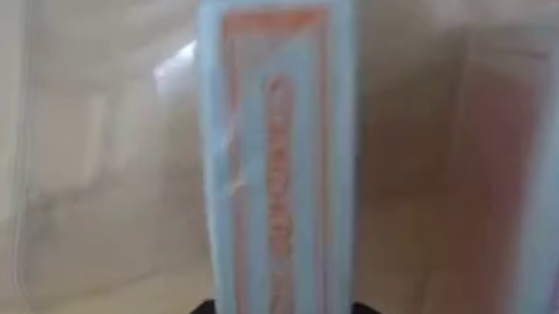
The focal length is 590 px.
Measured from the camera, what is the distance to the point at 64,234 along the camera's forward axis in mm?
159

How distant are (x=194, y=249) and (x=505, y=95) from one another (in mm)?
84

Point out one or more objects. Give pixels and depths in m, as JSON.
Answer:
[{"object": "pink card pack", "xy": [274, 203], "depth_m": 0.076}]

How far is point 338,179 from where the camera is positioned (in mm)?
76

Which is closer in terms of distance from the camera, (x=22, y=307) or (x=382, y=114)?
(x=382, y=114)

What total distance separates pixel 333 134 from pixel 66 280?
0.380 feet

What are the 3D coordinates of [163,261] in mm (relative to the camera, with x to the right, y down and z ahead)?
(-32, 29, 157)

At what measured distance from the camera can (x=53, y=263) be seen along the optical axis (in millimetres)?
161

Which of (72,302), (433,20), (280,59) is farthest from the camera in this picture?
(72,302)

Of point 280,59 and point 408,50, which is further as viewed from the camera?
point 408,50

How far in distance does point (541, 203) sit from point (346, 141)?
0.083 feet

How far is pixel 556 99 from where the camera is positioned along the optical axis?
0.243 ft

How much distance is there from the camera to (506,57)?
5.43 inches

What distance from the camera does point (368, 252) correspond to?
0.15 meters

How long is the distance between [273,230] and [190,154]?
77 millimetres

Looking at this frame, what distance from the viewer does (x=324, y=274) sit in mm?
78

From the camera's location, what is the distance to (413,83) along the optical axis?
0.464ft

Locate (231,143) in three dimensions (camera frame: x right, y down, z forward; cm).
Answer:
(-0.6, -0.2, 7.5)
